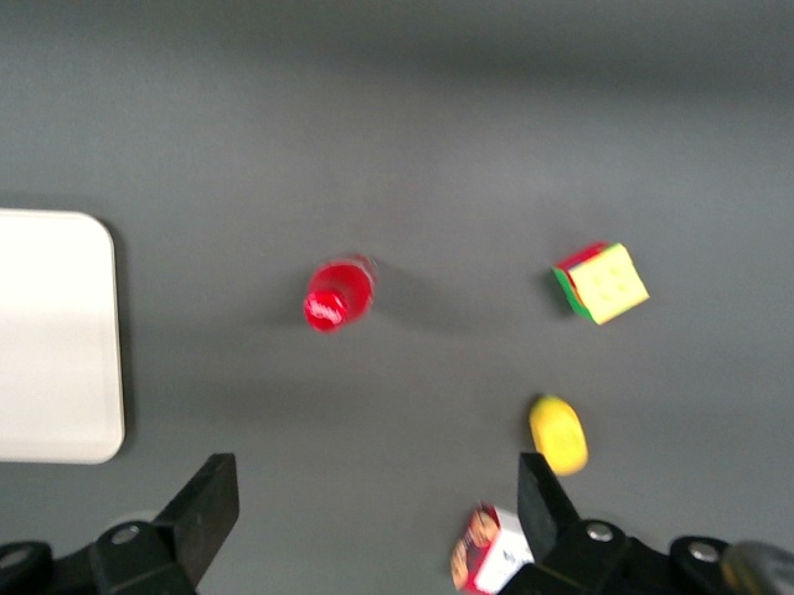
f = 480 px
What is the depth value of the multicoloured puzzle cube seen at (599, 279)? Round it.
Roughly 45 centimetres
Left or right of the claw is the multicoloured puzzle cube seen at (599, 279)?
Right
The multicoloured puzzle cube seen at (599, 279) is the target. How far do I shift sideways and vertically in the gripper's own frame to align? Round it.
19 centimetres to the right / 3 centimetres up
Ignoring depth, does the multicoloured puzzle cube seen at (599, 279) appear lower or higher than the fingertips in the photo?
Higher
